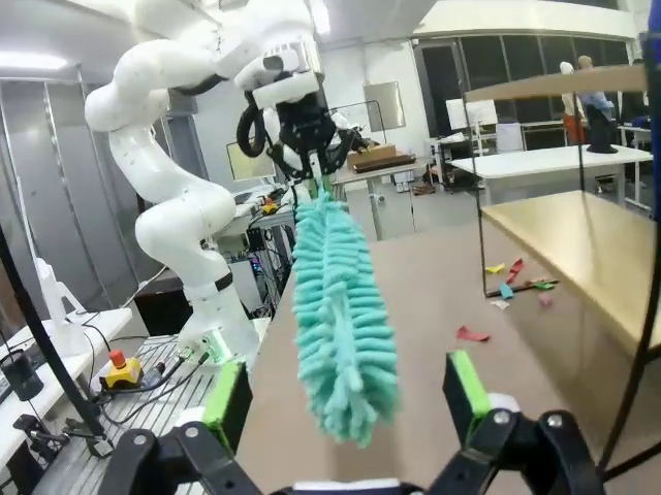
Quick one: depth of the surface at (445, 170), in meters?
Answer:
Somewhere near 5.46 meters.
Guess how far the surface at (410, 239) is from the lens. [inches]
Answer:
Somewhere near 38 inches.
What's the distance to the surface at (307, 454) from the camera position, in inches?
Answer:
Somewhere near 15 inches.
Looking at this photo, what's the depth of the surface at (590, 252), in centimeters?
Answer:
It's roughly 33 centimeters from the lens.
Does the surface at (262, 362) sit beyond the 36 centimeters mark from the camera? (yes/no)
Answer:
yes
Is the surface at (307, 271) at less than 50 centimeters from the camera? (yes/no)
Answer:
yes
